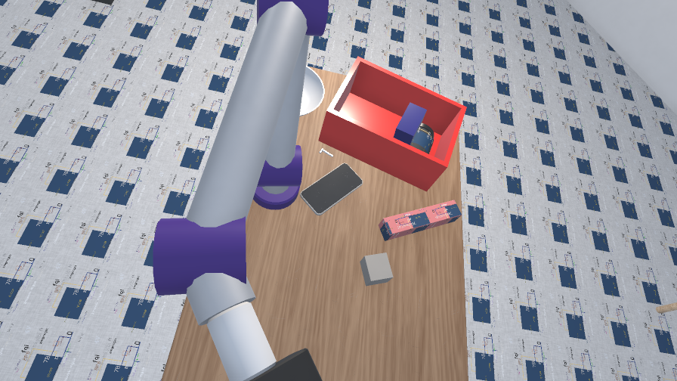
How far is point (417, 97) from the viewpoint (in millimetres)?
1020

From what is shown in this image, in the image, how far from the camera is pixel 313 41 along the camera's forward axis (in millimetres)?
2045

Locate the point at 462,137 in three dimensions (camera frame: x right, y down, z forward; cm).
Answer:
(60.4, -25.5, 194.7)

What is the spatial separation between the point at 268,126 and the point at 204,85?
1.437 metres

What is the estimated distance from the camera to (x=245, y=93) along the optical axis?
19.27 inches

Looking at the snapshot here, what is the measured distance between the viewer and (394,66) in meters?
2.078

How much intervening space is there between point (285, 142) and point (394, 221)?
12.33 inches

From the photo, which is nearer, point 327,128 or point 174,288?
point 174,288

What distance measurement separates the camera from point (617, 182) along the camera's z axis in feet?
6.623

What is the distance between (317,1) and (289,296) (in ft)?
1.805

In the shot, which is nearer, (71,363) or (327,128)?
(327,128)

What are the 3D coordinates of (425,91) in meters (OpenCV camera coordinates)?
(0.217, -0.247, 0.994)

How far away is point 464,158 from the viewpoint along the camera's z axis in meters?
1.889

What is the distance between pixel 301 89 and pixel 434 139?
520 mm

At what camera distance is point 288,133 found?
2.378ft

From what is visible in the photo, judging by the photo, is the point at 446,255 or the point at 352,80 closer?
the point at 446,255

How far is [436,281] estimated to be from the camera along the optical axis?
895 mm
